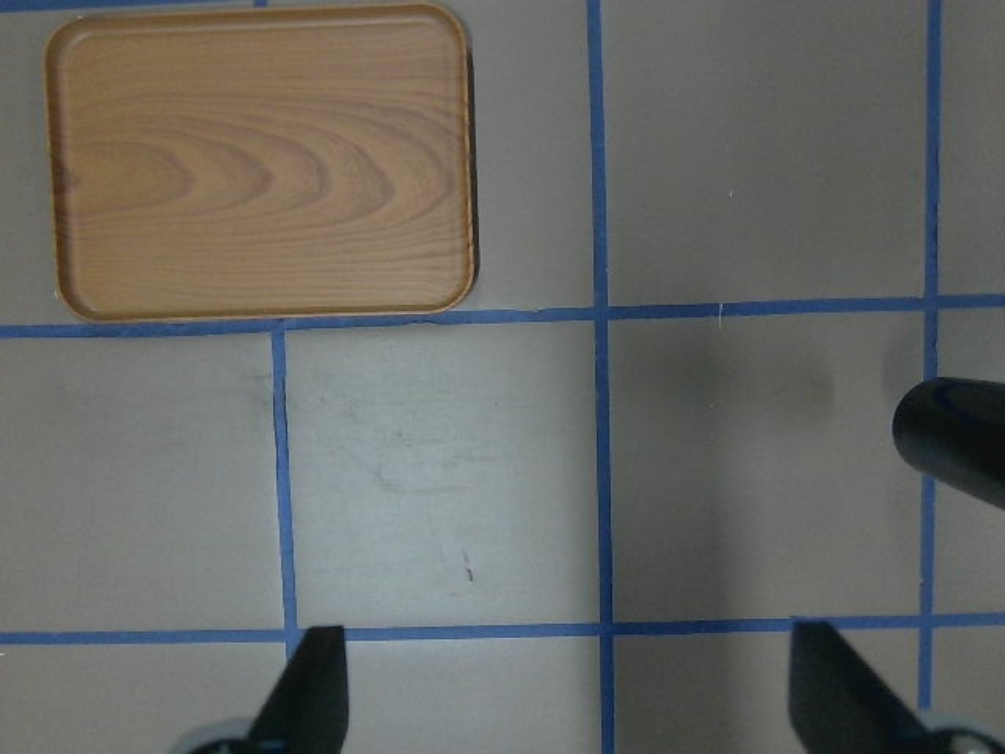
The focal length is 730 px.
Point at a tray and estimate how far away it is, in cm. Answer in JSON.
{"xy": [259, 157], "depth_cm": 53.2}
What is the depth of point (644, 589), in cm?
54.9
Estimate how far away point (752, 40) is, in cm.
52.1
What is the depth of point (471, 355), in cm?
54.0
